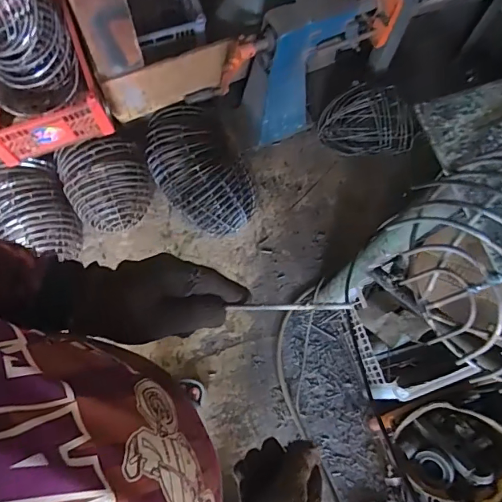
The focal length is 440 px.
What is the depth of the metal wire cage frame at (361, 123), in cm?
145.9
